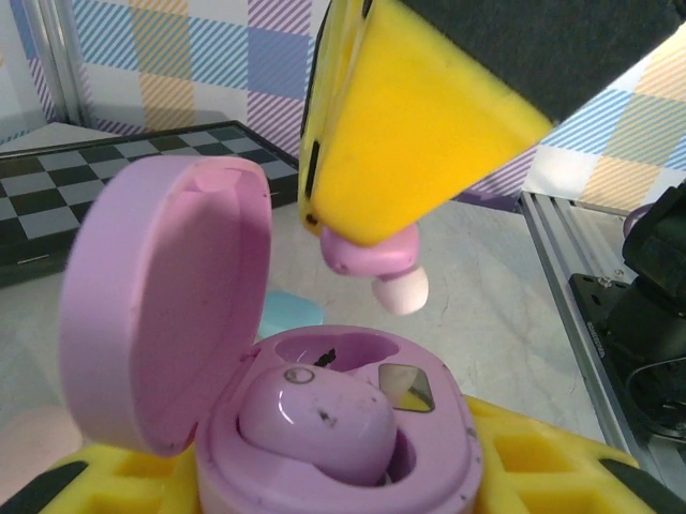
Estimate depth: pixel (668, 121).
approximately 55.9cm
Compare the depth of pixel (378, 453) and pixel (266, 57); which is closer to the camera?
pixel (378, 453)
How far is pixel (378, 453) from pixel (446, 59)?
approximately 5.5cm
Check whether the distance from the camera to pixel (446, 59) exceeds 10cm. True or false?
false
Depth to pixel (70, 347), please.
approximately 4.0cm
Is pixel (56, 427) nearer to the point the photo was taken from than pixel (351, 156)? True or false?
false
